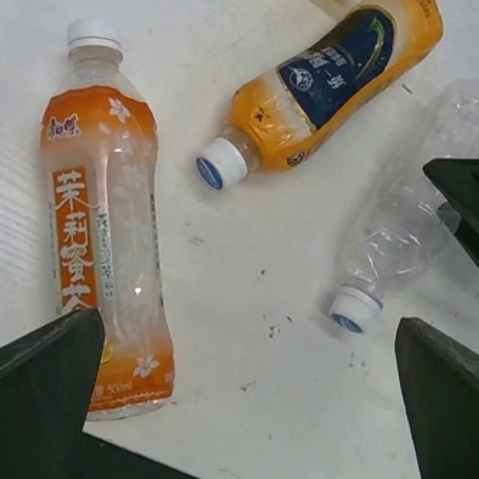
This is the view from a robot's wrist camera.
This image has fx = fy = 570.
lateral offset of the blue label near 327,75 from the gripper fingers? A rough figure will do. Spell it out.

Four centimetres to the right.

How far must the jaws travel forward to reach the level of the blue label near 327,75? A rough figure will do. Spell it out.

Twenty-five centimetres.

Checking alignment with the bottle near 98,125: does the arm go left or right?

Left.

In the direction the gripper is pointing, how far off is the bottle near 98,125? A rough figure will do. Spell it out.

Sixteen centimetres.

